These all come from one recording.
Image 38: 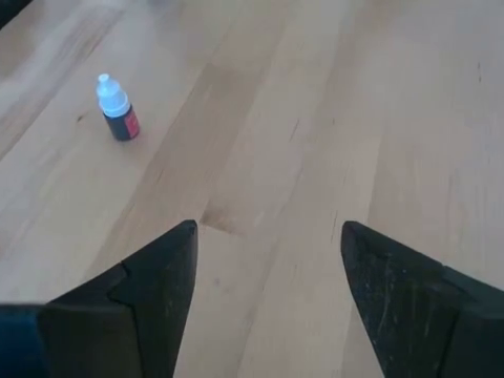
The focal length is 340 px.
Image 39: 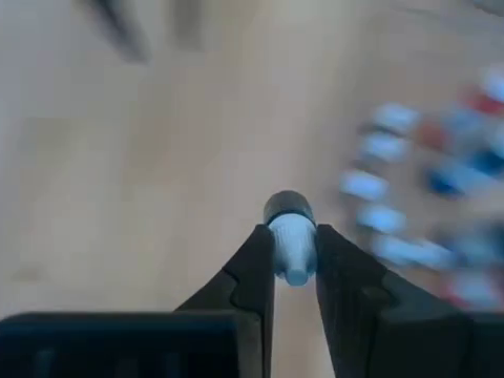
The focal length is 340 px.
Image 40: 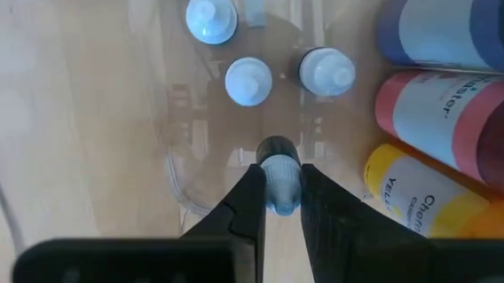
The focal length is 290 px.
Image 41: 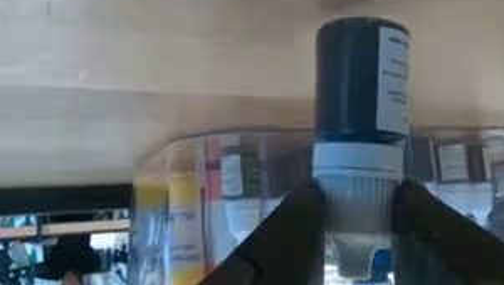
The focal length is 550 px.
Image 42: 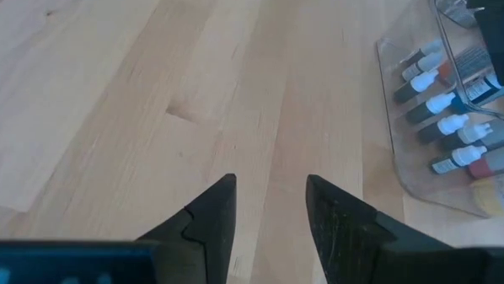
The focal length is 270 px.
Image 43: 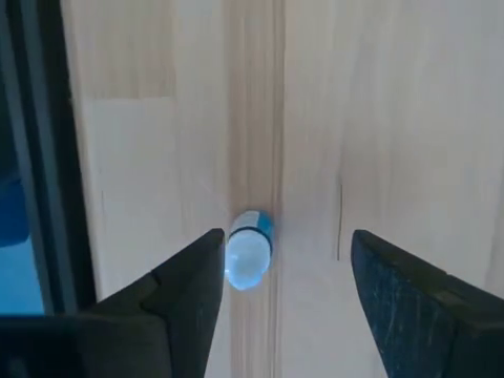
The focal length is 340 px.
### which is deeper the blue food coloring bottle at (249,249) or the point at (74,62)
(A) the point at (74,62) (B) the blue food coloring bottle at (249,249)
(A) the point at (74,62)

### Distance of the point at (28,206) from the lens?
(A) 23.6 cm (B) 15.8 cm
(B) 15.8 cm

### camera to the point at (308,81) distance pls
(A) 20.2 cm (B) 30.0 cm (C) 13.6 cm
(C) 13.6 cm

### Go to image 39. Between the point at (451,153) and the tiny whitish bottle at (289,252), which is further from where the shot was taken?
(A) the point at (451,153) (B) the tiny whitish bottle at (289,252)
(A) the point at (451,153)

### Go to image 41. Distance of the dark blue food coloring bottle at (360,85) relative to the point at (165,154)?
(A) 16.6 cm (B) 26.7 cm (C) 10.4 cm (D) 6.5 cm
(A) 16.6 cm

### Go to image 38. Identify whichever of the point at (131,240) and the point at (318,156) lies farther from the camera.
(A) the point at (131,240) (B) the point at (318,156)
(B) the point at (318,156)

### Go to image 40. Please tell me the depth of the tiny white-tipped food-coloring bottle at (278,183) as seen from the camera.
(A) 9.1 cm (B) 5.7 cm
(A) 9.1 cm

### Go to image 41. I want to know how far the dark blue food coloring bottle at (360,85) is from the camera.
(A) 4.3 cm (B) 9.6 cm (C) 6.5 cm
(B) 9.6 cm

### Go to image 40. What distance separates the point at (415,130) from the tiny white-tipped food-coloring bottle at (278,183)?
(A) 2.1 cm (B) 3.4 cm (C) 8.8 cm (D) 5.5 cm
(D) 5.5 cm

